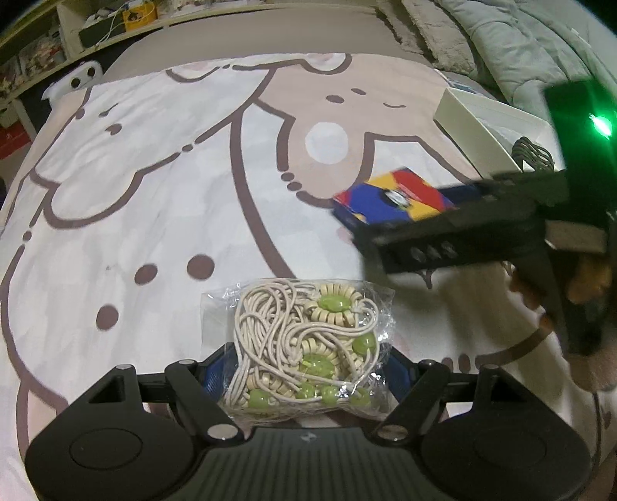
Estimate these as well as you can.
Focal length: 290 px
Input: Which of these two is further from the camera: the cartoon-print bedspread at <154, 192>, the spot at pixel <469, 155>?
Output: spot at pixel <469, 155>
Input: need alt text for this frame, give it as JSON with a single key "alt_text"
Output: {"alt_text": "A black gripper at a clear bag of pale cords and green beads on a cartoon-print bed, while a second gripper holds a colorful packet."}
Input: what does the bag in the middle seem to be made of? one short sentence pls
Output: It seems to be made of clear, thin plastic.
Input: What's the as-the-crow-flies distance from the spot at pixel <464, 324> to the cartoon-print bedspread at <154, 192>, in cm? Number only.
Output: 27.5
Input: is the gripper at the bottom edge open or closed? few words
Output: Partly open, around the bag
